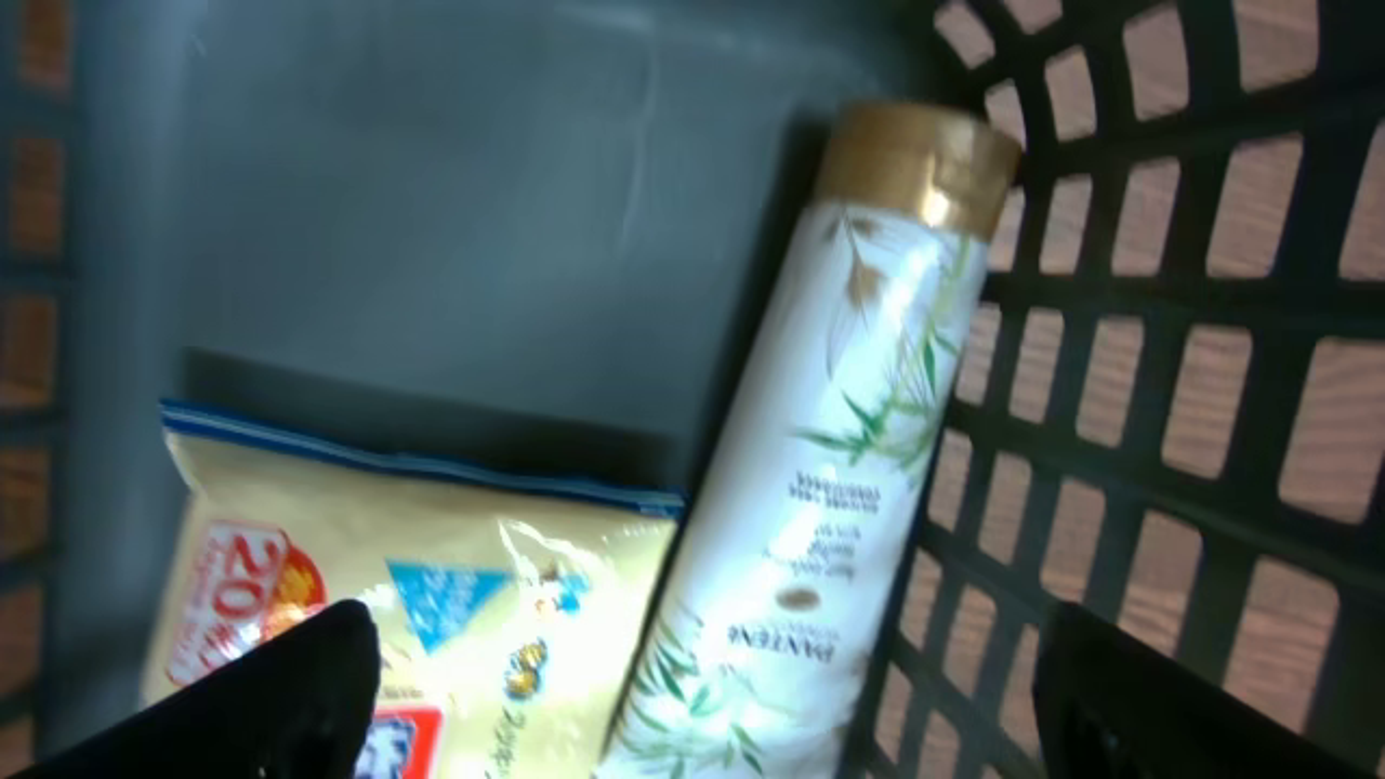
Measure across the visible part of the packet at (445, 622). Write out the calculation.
Physical size ≈ 12.4 cm
Edge pixels: (174, 573), (631, 657)
Size in pixels = √((631 - 174)² + (657 - 573)²) = 465 px
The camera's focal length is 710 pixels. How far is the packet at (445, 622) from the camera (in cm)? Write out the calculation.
Depth = focal length · physical size / size in pixels = 710 · 12.4 / 465 = 18.9 cm
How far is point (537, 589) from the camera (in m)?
0.200
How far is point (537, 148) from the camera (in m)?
0.196
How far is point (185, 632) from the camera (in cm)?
17.4
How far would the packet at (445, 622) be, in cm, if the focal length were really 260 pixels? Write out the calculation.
Depth = focal length · physical size / size in pixels = 260 · 12.4 / 465 = 6.9 cm
